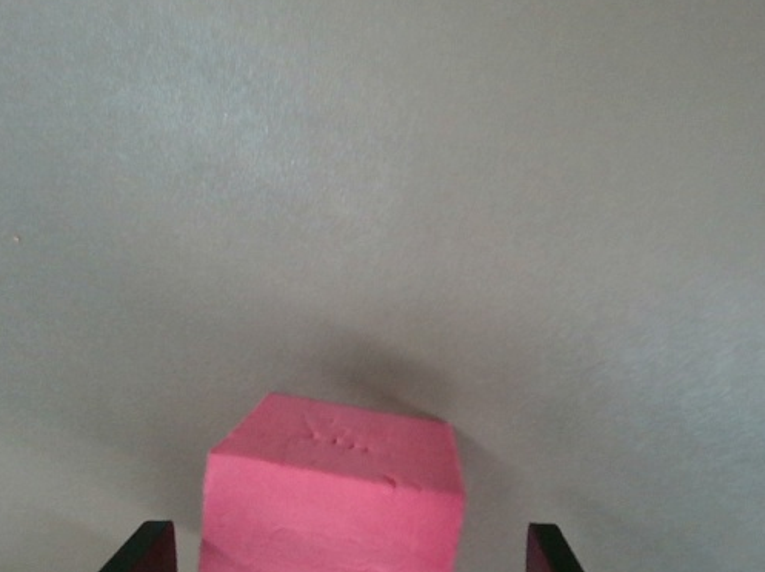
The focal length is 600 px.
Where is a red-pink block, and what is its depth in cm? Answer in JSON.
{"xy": [337, 502], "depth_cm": 14.2}
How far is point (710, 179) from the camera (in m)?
0.18
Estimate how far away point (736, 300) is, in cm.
18.7
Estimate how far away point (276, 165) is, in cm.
18.8
